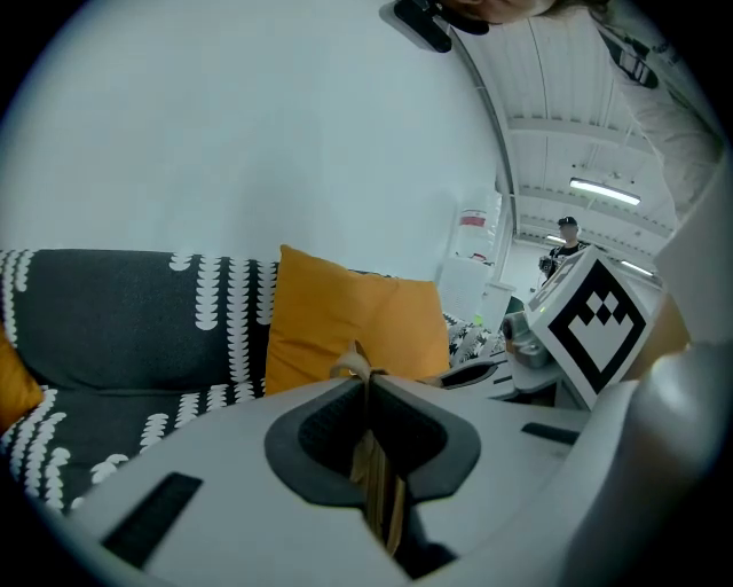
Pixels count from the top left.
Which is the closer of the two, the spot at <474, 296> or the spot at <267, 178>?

spot at <267, 178>

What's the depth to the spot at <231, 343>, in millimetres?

352

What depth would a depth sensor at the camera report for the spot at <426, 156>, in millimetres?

788

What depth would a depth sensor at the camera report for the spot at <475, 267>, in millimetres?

1005

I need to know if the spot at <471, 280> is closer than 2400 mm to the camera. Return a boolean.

True

